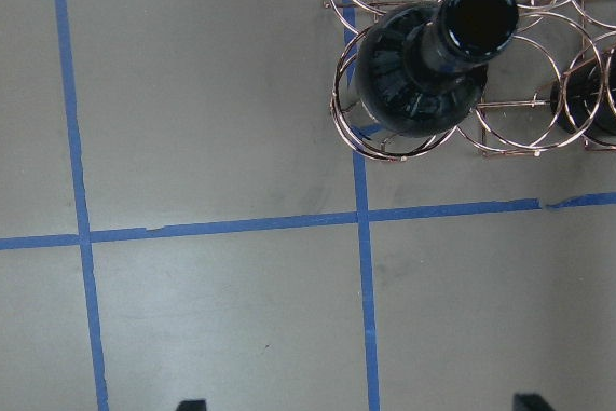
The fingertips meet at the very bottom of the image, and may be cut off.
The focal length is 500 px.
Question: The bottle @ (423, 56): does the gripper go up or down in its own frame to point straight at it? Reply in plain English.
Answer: For pointing at the bottle @ (423, 56), the required vertical shift in gripper coordinates is up.

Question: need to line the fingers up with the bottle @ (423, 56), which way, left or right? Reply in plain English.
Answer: With the gripper as reference, the bottle @ (423, 56) sits to the right.

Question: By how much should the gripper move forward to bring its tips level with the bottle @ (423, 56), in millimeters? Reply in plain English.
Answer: The gripper's remaining advance to be level with the bottle @ (423, 56) is 65 millimeters.

